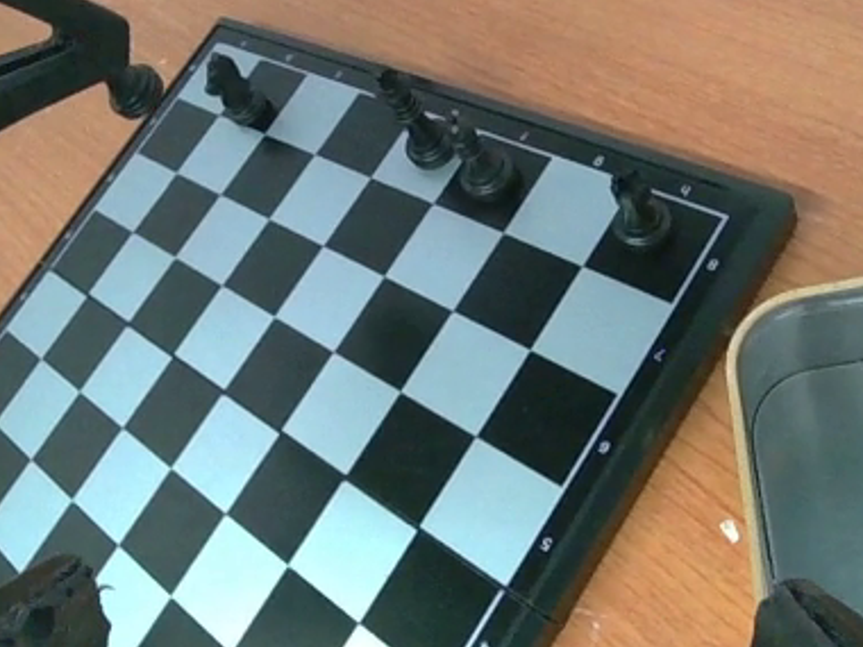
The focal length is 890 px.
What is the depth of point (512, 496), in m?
0.258
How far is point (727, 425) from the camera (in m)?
0.257
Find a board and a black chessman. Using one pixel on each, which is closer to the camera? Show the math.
Board: pixel (341, 409), depth ~ 29.5 cm
Black chessman: pixel (246, 103), depth ~ 37.1 cm
Comparison: 29.5 < 37.1
Closer to the camera: board
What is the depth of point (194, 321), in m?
0.340
